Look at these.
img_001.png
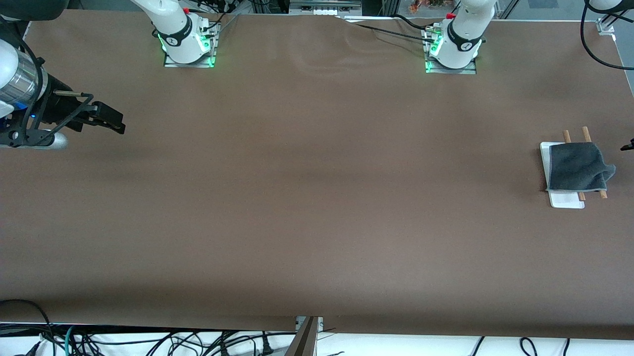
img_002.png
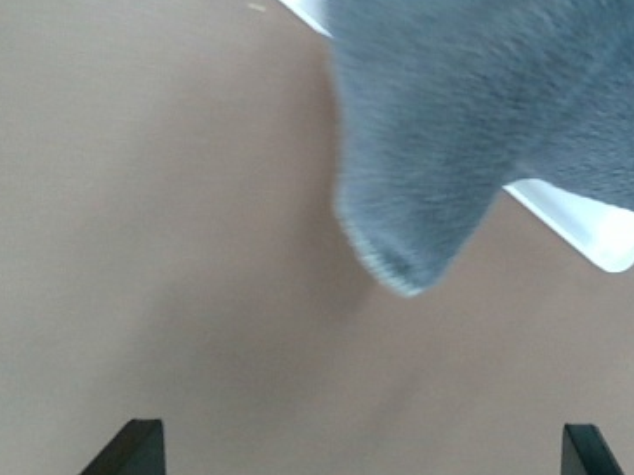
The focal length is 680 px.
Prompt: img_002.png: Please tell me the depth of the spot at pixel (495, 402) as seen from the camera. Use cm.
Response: Approx. 30.0 cm.

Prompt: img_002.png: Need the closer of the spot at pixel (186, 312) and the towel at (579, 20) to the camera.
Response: The towel at (579, 20).

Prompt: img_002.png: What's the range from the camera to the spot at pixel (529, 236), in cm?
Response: Approx. 28.0 cm.

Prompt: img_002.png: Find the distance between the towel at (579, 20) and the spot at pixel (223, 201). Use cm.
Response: Approx. 16.8 cm.

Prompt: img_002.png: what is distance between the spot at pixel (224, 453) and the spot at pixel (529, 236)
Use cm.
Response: Approx. 15.4 cm.

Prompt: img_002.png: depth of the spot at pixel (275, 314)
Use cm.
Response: Approx. 27.5 cm.

